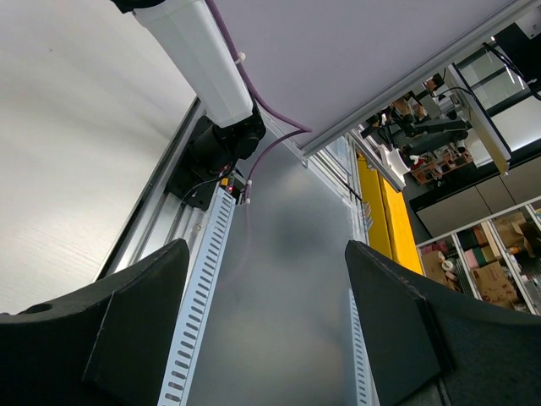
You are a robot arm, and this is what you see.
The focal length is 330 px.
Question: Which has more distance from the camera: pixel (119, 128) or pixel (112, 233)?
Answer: pixel (119, 128)

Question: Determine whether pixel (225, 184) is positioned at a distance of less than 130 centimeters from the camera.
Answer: yep

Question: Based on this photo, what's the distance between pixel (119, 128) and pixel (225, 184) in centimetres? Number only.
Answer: 18.8

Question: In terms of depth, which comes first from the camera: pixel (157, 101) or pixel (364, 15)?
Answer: pixel (157, 101)

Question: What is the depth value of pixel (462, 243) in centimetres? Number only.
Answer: 402.4

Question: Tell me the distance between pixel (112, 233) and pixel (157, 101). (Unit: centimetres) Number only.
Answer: 26.2

